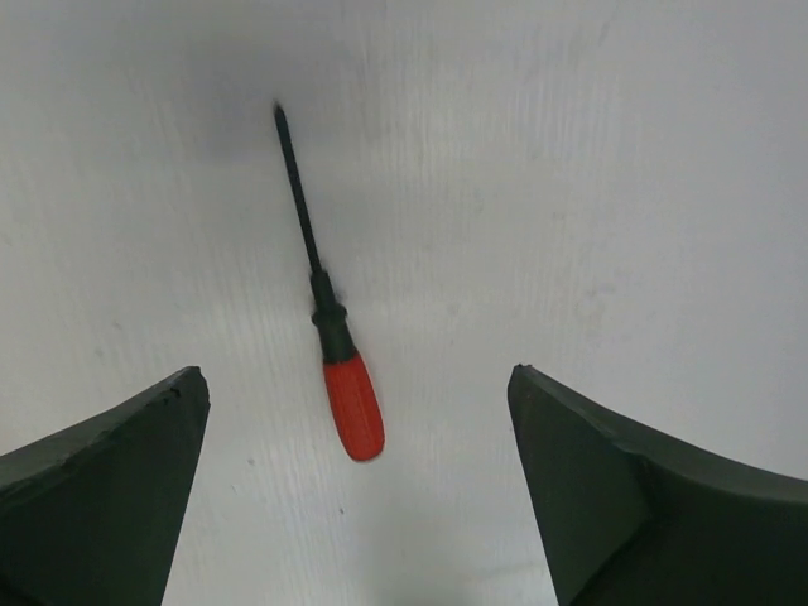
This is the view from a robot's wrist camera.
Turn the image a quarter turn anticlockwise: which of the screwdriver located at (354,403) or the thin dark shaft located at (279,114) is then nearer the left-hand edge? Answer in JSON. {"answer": "the thin dark shaft"}
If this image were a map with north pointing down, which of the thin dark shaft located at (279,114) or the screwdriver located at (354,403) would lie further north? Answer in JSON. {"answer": "the screwdriver"}
